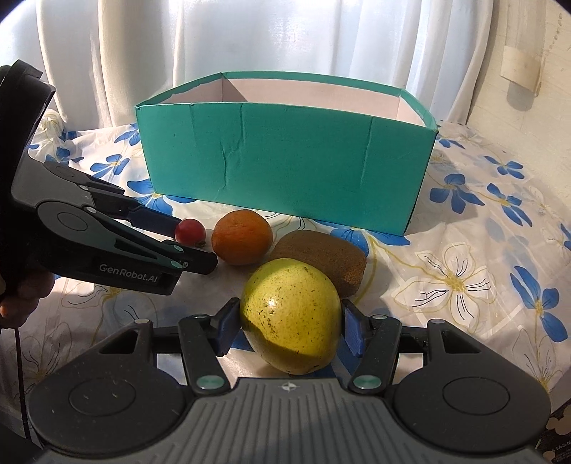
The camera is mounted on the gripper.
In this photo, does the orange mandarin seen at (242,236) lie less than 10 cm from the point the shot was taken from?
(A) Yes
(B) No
B
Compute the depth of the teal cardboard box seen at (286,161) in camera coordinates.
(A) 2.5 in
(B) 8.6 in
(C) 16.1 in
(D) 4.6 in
B
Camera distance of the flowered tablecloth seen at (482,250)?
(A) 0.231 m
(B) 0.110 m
A
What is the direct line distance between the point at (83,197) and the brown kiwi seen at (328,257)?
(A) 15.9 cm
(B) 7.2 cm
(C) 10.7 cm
A
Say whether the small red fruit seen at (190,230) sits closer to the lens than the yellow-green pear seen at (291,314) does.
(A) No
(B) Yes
A
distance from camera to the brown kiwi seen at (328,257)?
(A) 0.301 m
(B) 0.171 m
B
